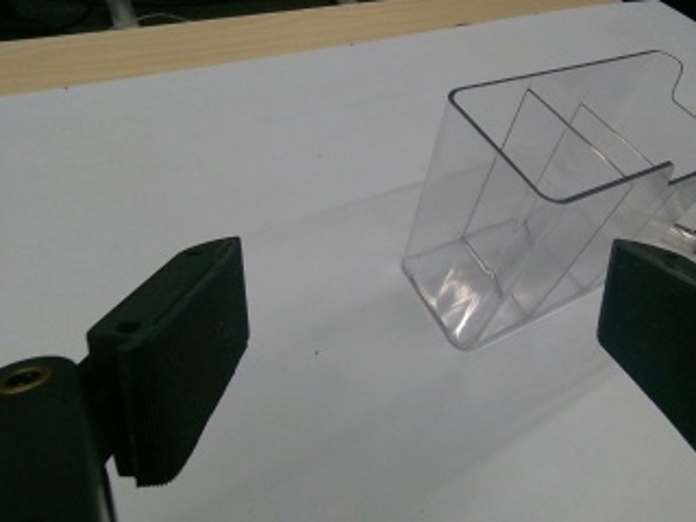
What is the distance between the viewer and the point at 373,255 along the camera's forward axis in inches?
9.88

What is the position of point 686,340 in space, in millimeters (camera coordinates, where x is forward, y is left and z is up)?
(75, -58, -14)

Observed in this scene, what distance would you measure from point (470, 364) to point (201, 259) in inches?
6.22

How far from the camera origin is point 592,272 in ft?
0.72

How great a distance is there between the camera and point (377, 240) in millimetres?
257

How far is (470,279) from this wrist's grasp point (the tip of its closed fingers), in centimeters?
8.8

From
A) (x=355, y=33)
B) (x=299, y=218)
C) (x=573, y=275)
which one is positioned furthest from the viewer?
(x=355, y=33)

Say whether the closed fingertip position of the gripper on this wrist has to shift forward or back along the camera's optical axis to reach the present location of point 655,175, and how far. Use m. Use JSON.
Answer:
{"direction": "forward", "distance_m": 0.047}

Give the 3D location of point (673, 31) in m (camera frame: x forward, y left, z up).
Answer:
(0.456, -0.337, 0.239)

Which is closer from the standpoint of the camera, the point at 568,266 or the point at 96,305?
the point at 568,266

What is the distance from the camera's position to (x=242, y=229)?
25.4cm

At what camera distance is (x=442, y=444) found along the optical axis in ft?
0.64

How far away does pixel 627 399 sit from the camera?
21.1 cm

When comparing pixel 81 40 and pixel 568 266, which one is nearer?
pixel 568 266

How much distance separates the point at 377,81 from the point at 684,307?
1.007 ft

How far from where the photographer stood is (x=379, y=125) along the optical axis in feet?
1.04

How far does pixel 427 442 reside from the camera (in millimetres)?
194

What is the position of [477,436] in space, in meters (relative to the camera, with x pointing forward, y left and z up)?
(0.197, -0.055, -0.075)

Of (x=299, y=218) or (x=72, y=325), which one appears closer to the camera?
(x=72, y=325)

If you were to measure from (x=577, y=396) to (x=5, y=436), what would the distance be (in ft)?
0.71

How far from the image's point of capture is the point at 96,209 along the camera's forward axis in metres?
0.25

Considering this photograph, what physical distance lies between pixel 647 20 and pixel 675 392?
21.13 inches

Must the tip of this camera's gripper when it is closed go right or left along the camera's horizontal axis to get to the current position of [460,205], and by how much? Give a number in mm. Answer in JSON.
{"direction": "right", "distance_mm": 23}

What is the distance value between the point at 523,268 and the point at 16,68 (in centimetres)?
37.2

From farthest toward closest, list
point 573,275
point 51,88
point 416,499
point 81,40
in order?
point 81,40 > point 51,88 > point 573,275 > point 416,499

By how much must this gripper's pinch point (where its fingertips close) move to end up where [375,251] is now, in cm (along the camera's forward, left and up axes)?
(14.3, 0.6, 0.7)

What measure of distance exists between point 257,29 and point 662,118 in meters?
0.33
